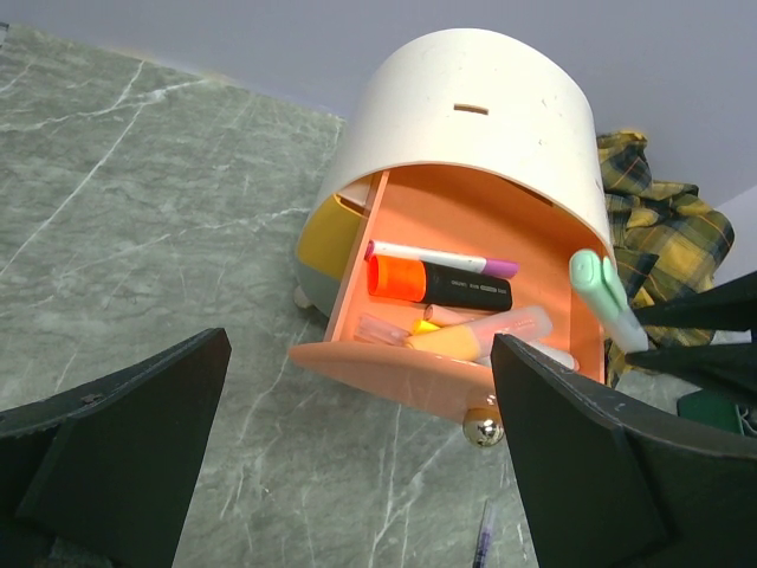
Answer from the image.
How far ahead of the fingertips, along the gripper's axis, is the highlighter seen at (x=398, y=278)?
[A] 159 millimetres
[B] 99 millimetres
[B]
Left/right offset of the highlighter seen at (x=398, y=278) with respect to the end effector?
17 millimetres to the right
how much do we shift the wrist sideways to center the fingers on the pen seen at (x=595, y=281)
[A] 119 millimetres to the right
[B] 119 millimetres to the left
[A]
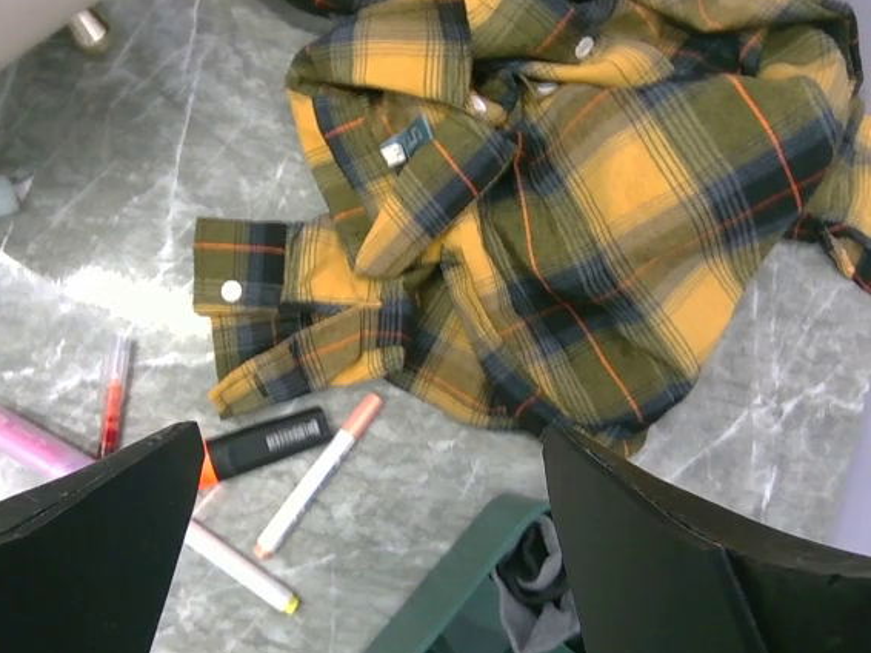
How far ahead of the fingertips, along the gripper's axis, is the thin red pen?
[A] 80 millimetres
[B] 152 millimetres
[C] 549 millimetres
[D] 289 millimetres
[B]
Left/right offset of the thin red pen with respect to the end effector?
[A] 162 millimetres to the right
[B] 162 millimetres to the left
[B]
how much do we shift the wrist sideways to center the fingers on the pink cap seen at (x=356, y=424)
17 millimetres to the left
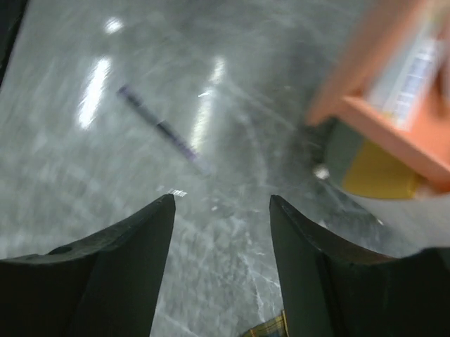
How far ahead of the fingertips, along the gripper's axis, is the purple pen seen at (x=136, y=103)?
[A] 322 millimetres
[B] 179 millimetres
[B]
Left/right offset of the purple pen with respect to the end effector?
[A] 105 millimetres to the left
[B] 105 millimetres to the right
[A]
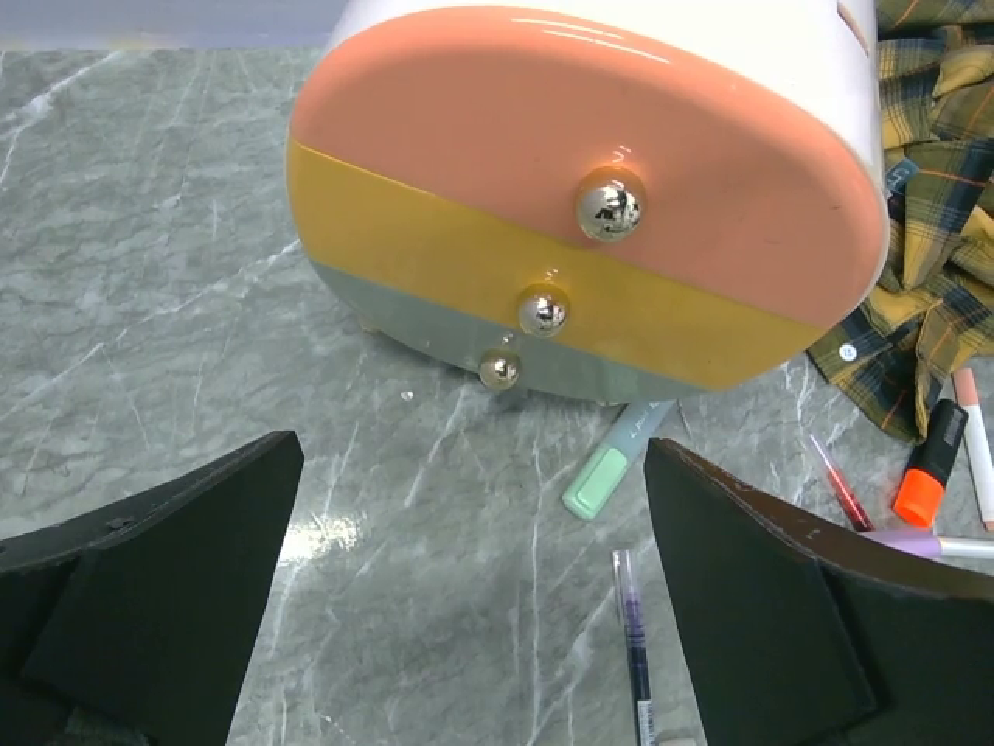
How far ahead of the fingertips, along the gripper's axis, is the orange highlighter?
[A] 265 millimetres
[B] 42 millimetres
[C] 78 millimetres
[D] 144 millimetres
[D]
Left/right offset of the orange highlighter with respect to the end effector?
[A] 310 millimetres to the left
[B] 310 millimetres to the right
[B]
